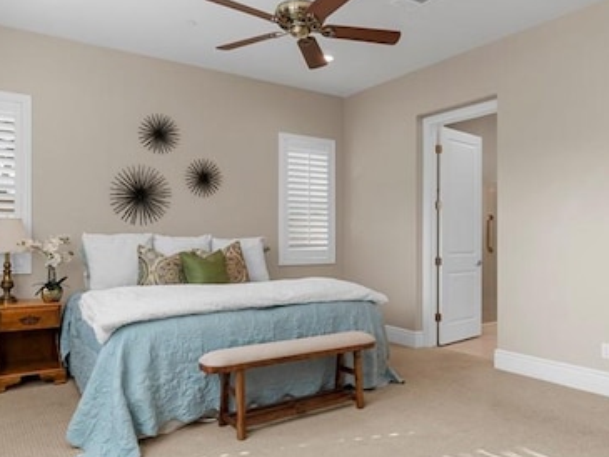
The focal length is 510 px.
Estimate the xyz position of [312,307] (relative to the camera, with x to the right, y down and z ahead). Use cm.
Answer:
(7, 57, 364)

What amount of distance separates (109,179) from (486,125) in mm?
4760

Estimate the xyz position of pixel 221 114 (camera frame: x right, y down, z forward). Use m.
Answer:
(-0.84, -1.17, 5.38)

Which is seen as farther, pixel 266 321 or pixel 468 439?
pixel 266 321

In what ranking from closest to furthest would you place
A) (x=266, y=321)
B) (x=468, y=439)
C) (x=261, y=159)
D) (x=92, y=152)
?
1. (x=468, y=439)
2. (x=266, y=321)
3. (x=92, y=152)
4. (x=261, y=159)

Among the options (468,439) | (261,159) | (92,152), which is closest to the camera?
(468,439)

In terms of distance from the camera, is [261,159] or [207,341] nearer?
[207,341]

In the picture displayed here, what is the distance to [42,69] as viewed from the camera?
451 cm

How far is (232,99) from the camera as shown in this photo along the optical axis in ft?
17.9

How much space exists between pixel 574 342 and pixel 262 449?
2.49 meters

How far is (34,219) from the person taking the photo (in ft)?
14.6

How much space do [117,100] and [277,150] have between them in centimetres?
169

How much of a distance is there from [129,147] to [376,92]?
2687 mm

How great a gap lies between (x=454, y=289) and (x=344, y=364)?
226cm

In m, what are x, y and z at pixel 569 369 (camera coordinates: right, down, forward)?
(2.02, 1.07, 3.75)

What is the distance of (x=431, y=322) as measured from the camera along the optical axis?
527 cm

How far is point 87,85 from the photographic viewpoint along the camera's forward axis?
470cm

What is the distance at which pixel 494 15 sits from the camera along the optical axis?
12.8ft

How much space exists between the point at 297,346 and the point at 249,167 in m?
2.79

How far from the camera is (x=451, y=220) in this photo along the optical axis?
17.7 feet

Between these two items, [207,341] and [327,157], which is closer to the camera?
[207,341]

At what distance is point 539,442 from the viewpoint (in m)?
2.73

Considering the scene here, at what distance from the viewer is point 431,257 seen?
206 inches
